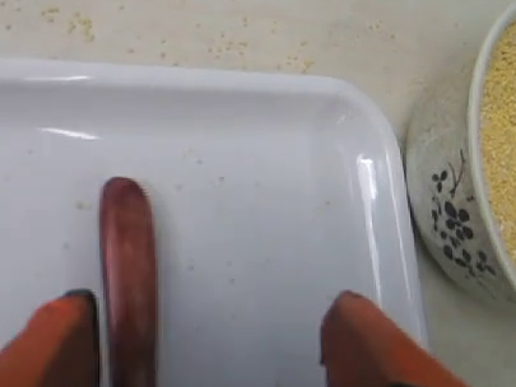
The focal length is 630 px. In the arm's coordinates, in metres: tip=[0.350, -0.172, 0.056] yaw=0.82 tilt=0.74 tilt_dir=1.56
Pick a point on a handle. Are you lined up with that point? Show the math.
Handle: pixel (128, 313)
Spot straight below the gripper: (106, 310)
Error right in the picture ≈ 0.005 m
Error up in the picture ≈ -0.001 m
Picture right, in the arm's axes = (cos(yaw), sin(yaw)) = (cos(0.82), sin(0.82)) = (0.682, 0.731)
Picture up, in the arm's axes = (-sin(yaw), cos(yaw)) = (-0.731, 0.682)
Move = error right · picture right + error up · picture up = 0.005 · (0.682, 0.731) + (-0.001) · (-0.731, 0.682) = (0.004, 0.003) m
Goal = tip + move = (0.350, -0.172) + (0.004, 0.003) = (0.354, -0.169) m
Distance to move = √(0.004² + 0.003²) = 0.005 m
Lined up (within 0.02 m)? 0.005 < 0.02, so yes
